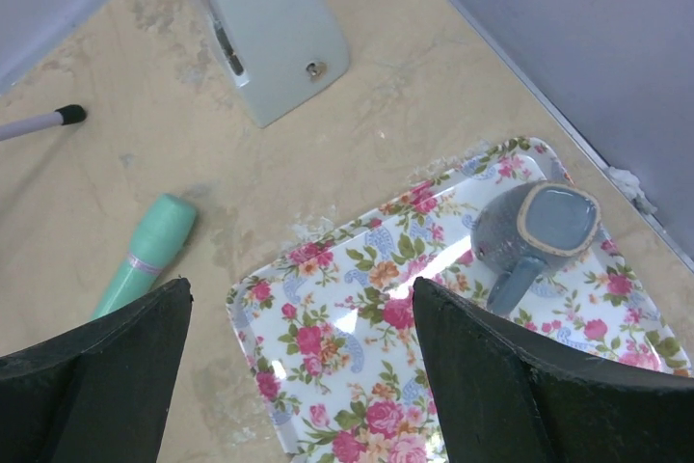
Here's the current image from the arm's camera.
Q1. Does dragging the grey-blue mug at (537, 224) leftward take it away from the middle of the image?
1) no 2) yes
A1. 1) no

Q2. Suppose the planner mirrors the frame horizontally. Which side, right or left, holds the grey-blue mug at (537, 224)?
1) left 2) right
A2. 1) left

